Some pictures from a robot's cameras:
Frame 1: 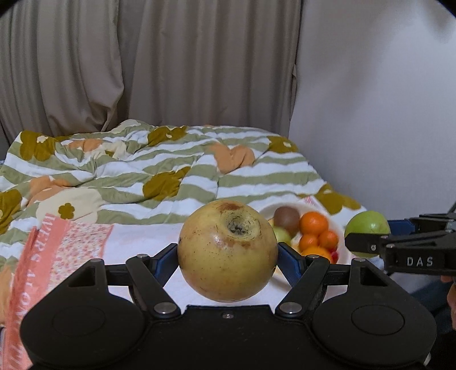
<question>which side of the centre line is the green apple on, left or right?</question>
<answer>right</answer>
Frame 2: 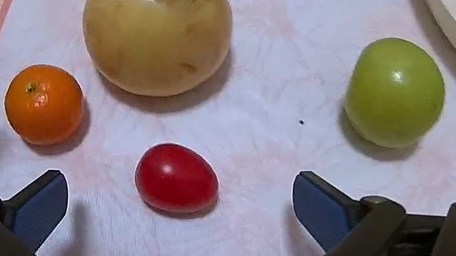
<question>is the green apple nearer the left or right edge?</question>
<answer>right</answer>
